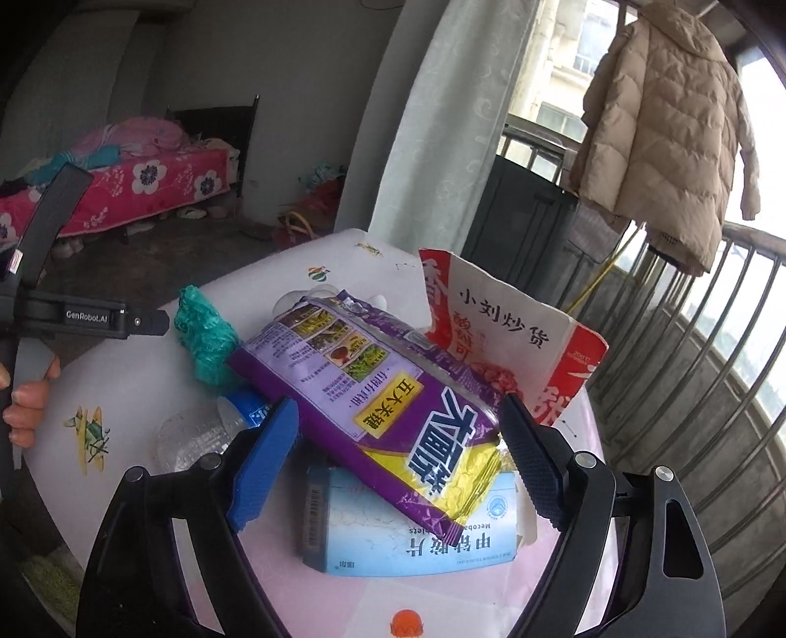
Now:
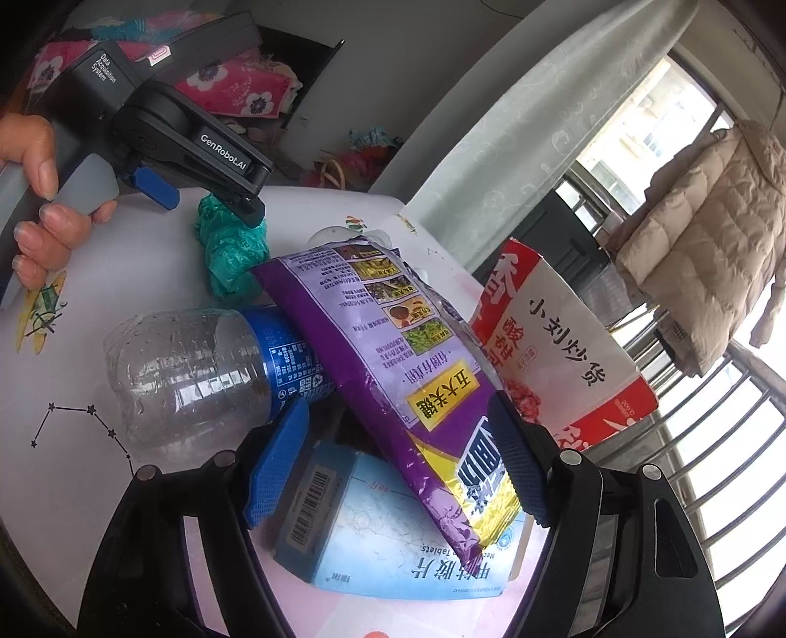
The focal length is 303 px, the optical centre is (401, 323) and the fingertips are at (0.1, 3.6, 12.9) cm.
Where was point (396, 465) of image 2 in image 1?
[355, 471]
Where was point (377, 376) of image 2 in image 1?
[325, 410]
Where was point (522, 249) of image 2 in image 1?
[435, 252]
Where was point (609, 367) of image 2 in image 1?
[546, 326]
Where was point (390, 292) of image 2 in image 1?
[329, 338]
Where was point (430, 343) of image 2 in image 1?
[369, 368]
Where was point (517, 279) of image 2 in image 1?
[444, 278]
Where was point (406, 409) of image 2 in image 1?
[354, 428]
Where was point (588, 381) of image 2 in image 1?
[536, 344]
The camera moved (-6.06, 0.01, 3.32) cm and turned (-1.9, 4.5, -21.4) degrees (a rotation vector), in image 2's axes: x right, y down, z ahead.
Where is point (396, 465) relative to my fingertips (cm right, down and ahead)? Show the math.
Same point in image 1: (355, 471)
Lens distortion: too large to triangulate
Depth: about 11.4 cm
Right of the camera: about -0.2 cm
Down from the camera: about 5.8 cm
Offset = (right, down, depth) - fingertips = (-0.2, 5.8, 11.4) - (0.1, 3.6, 12.9) = (-0.3, 2.2, -1.5) cm
Between the fingers? maybe
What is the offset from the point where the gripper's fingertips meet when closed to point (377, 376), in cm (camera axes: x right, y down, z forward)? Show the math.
Same point in image 1: (325, 410)
Lens distortion: small
With the camera's turn undone = (325, 410) rotated by (1.9, -4.5, 21.4) degrees = (275, 363)
Parallax in x = 275 - 377 = -102 px
Pixels from centre = 275 - 401 = -126 px
Depth = (focal length * move right - pixels from centre * move ahead) / parallax = (303 * (-6.06) - (-126) * 3.32) / (-102) = (-1836.18 - (-418.32)) / (-102) = -1417.86 / (-102) = 13.9 cm
Right of the camera = (x - centre x) * depth / focal length = (377 - 401) * 13.9 / 303 = -1.1 cm
Down from the camera = (y - centre y) * depth / focal length = (376 - 323) * 13.9 / 303 = 2.4 cm
Offset = (right, down, depth) - fingertips = (-1.1, 2.4, 13.9) - (0.1, 3.6, 12.9) = (-1.2, -1.2, 1.0) cm
Between the fingers? maybe
